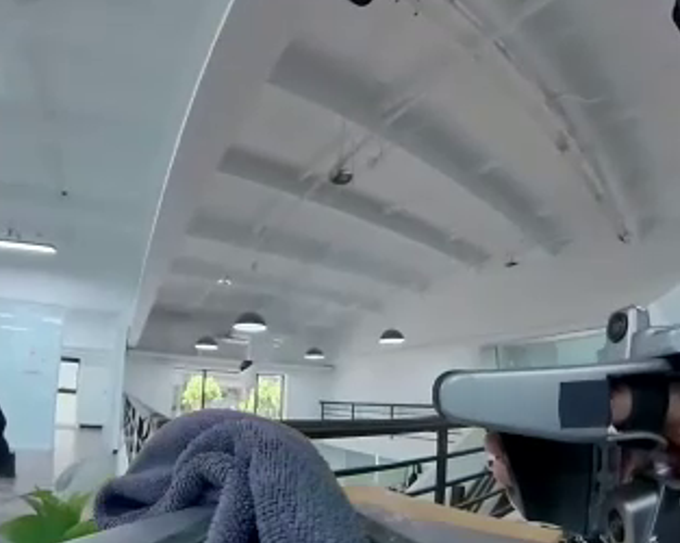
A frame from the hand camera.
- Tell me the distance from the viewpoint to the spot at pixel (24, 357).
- Around 3.33 meters
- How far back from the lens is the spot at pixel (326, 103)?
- Around 2.82 meters
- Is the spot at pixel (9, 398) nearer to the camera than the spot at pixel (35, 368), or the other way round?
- The spot at pixel (9, 398)
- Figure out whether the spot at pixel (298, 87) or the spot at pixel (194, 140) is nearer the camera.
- The spot at pixel (194, 140)
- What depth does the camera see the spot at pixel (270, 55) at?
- Around 1.03 meters
